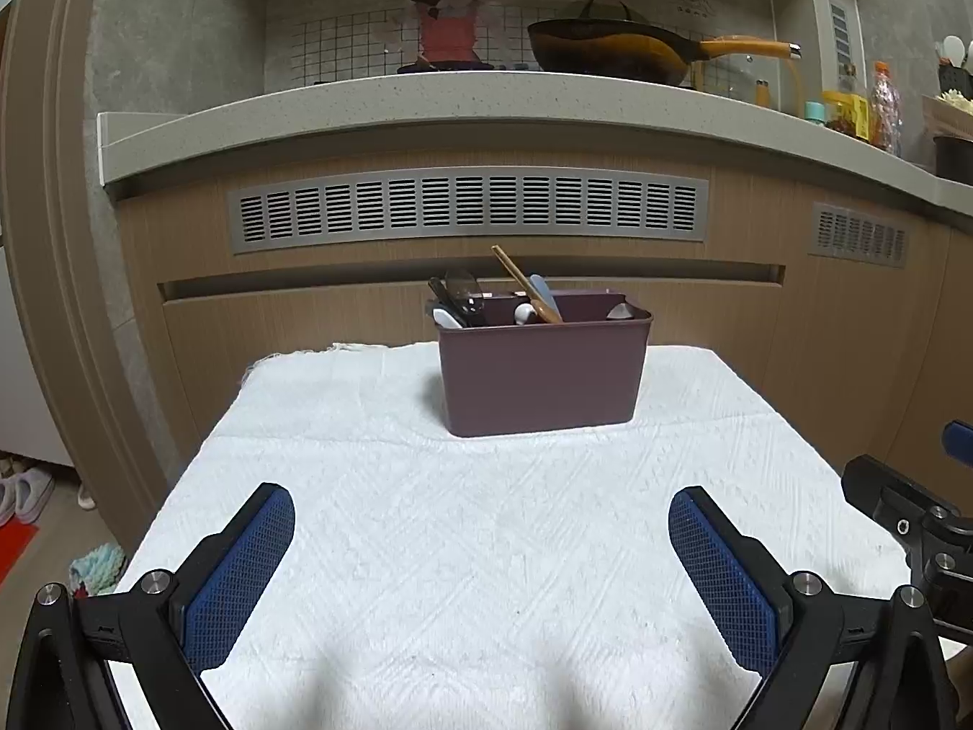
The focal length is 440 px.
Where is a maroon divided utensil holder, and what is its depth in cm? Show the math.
Pixel: (572, 372)
Edges: (441, 369), (644, 354)
Apparent size = √((644 - 441)² + (369 - 354)²) = 204 px
Real size ≈ 18.0 cm
Depth = focal length × real size / apparent size = 440 × 18.0 / 204 = 38.8 cm
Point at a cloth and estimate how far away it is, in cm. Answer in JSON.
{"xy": [500, 597], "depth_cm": 23.9}
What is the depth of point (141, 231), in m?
0.464
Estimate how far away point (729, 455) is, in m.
0.348
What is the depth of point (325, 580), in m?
0.246
